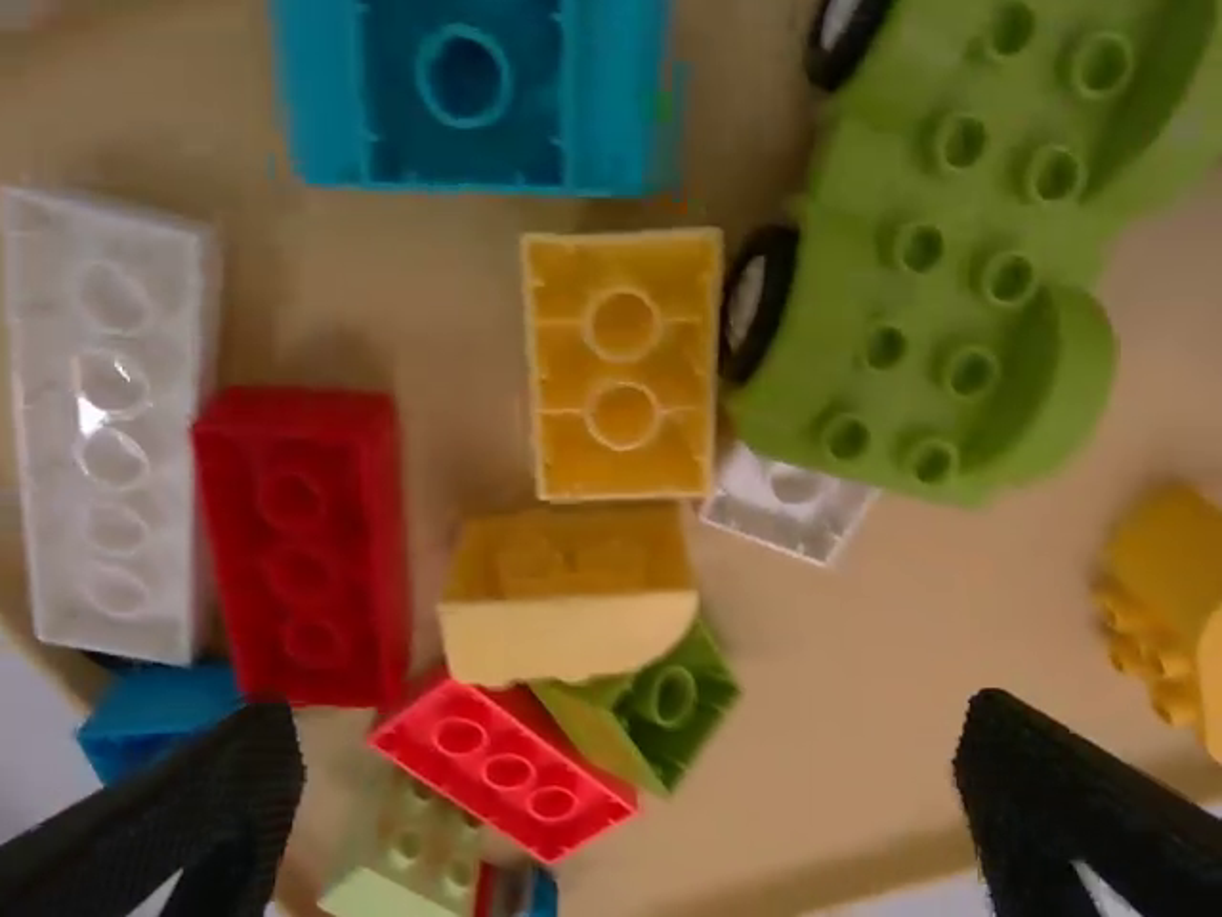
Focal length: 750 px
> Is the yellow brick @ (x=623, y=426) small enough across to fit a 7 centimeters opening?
yes
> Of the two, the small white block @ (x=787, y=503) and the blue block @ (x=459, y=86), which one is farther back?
small white block
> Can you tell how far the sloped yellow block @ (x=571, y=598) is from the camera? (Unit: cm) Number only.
14.2
